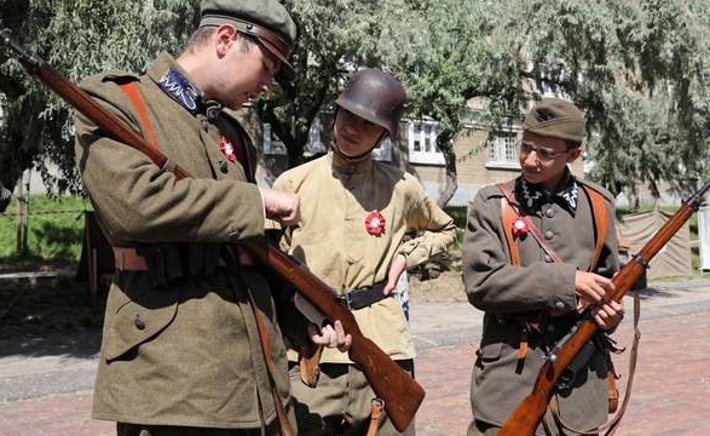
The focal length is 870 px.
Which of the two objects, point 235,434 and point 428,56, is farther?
point 428,56

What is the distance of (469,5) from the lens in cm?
1514

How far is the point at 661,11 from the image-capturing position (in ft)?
45.8

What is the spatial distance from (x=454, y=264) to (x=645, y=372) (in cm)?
915

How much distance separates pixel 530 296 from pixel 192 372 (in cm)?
150

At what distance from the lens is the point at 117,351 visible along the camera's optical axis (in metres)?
2.57

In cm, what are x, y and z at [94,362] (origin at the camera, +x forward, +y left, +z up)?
(921, 276, -153)

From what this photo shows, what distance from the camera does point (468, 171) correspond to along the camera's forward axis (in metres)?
31.4

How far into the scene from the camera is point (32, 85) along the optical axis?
342 inches

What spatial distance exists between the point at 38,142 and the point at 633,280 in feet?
24.3

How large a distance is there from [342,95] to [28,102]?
6168 millimetres

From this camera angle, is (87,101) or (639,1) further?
(639,1)

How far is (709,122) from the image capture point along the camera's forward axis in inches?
649

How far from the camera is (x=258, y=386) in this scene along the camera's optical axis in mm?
2743

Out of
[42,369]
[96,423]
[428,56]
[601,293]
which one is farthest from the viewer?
[428,56]

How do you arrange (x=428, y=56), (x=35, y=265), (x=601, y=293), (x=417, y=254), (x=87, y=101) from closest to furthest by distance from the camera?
1. (x=87, y=101)
2. (x=601, y=293)
3. (x=417, y=254)
4. (x=428, y=56)
5. (x=35, y=265)

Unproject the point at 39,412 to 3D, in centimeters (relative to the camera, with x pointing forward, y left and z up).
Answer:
(731, 266, -164)

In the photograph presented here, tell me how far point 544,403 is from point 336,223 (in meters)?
1.19

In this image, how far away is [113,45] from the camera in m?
8.87

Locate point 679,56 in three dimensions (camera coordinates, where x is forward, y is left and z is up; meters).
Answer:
(14.43, -5.41, 2.70)

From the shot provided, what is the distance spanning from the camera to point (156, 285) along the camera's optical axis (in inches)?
102

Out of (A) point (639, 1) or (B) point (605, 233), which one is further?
(A) point (639, 1)

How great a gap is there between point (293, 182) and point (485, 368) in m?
1.21
